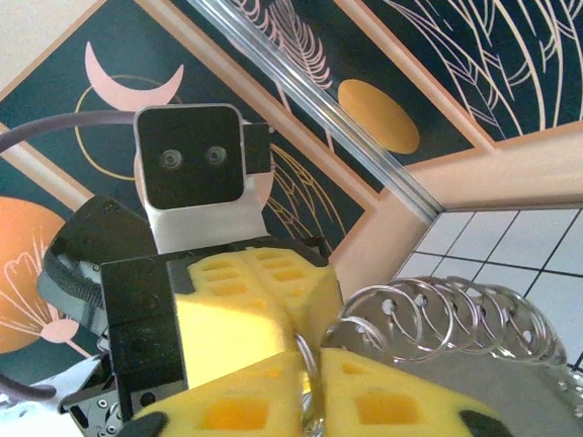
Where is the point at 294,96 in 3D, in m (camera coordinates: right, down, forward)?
(0.006, -0.236, 0.777)

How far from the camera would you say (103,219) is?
0.771 ft

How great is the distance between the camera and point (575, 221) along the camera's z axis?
19.10 inches

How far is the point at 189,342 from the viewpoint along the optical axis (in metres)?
0.108

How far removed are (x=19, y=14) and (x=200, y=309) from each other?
2.611ft

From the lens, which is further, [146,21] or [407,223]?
[407,223]

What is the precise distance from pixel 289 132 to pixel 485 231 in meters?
0.397

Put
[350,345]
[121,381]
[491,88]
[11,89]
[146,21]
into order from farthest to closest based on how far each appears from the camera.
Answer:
[146,21]
[11,89]
[491,88]
[121,381]
[350,345]

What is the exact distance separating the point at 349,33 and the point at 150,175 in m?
0.498

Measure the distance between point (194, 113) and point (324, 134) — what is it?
0.655 m

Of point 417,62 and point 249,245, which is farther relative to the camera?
point 417,62

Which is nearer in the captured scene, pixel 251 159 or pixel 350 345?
pixel 350 345

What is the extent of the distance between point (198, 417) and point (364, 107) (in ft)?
2.309

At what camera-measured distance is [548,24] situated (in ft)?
1.192

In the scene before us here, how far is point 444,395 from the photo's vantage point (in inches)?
2.63

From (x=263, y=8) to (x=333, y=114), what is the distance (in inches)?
8.83

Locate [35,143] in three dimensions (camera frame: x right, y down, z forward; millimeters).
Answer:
(-428, -126, 679)

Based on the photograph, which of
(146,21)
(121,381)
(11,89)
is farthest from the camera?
(146,21)

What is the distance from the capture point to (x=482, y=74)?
0.465 meters

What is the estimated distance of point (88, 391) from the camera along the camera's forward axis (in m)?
0.249

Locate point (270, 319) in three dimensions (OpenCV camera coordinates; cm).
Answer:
(-0.5, 2.4, 9.6)

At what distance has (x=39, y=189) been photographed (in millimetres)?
681

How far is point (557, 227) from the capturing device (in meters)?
0.504
